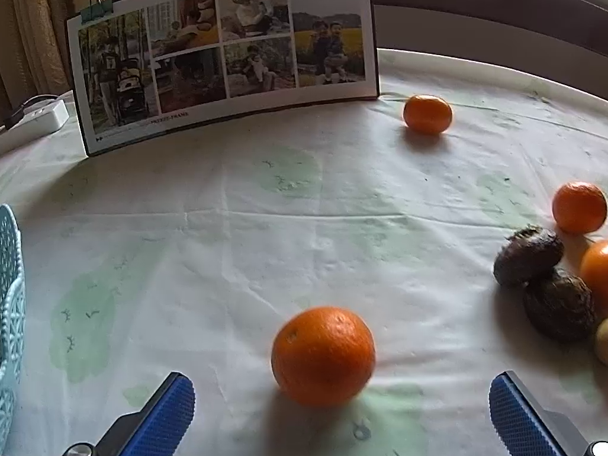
The estimated width of the orange near <324, 352> is 3.7 cm.
Relative to the camera, the orange near <324, 352> sits at a depth of 12.2 cm.
Looking at the white cloth near <176, 250> and the dark wrinkled brown round fruit near <531, 253>, the one further back is the white cloth.
